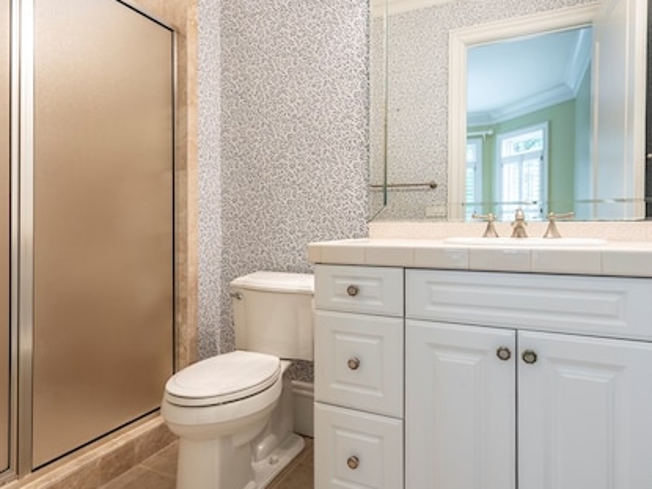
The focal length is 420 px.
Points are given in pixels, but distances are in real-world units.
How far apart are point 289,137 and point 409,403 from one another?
4.17 feet

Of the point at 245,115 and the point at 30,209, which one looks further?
the point at 245,115

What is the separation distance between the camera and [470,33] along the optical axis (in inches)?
62.0

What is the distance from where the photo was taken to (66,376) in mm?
1482

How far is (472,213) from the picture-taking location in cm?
159

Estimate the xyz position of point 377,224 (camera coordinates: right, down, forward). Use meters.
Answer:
(0.22, -0.09, 1.76)

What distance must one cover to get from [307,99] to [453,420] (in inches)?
55.8

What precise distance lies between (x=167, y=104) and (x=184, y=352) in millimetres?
1116

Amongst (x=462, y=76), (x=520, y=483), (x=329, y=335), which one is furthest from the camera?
(x=462, y=76)

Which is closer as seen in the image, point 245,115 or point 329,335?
point 329,335

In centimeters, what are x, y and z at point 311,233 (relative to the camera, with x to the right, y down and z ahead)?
(-6, -5, 189)

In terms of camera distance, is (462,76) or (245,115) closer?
(462,76)

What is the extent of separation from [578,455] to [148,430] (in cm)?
154

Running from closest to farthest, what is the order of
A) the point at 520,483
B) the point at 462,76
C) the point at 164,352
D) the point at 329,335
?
the point at 520,483 < the point at 329,335 < the point at 462,76 < the point at 164,352

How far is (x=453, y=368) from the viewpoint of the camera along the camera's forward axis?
109cm

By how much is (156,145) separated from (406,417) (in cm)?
147

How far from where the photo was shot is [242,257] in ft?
6.81

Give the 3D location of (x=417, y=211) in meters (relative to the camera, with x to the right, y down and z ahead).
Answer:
(0.37, -0.13, 1.71)

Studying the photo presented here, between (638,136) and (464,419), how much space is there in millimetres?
1100

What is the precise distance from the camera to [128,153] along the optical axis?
5.55 ft

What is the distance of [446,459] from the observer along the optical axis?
1.10 metres

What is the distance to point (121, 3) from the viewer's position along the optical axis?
5.45 ft

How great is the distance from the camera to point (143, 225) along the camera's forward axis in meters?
1.76
